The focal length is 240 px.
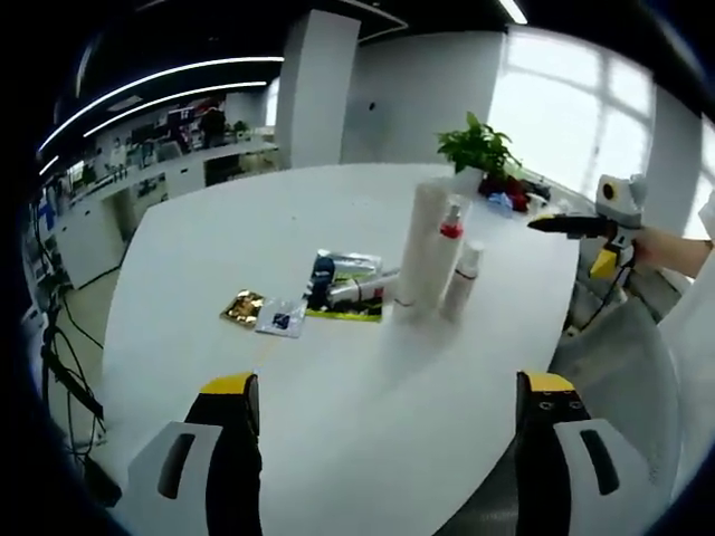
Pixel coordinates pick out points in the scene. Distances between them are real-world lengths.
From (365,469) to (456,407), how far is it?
0.120 m

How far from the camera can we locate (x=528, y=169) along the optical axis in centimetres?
177.8

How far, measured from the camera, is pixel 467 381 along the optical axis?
25.2 centimetres

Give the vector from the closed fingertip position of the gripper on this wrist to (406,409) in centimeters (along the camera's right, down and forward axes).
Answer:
(3.0, 9.0, 9.5)

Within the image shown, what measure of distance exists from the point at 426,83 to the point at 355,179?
229.3 centimetres

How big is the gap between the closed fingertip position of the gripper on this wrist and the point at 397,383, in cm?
14.0

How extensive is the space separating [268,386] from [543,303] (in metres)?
0.489

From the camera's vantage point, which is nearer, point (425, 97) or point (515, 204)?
point (515, 204)

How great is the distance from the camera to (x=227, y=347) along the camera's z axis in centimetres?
24.1

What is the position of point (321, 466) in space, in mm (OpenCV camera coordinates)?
(-54, 174, 158)

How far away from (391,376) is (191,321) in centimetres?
29.0

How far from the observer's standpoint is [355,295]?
0.323 metres

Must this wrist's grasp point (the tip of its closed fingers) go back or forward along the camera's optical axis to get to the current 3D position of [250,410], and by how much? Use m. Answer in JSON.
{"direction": "back", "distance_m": 0.050}

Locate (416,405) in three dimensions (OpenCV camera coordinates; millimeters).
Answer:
(39, 139, 223)

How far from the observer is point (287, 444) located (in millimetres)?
169

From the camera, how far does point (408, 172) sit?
3.847 ft

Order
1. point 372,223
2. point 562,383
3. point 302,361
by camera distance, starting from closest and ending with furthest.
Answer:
point 562,383 < point 302,361 < point 372,223

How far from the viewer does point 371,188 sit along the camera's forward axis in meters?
0.826

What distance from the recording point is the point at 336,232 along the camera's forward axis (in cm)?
51.0

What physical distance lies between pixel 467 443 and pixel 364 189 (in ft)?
2.620

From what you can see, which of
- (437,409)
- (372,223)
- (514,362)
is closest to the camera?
(437,409)

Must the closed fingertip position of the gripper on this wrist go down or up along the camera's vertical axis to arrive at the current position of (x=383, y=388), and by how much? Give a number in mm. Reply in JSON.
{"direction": "down", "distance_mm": 73}

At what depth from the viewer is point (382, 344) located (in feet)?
0.944

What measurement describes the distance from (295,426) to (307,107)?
2852 millimetres

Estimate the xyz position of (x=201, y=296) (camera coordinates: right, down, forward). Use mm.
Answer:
(-285, 34, 298)

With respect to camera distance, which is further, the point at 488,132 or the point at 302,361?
the point at 488,132

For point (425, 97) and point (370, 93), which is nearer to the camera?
point (425, 97)
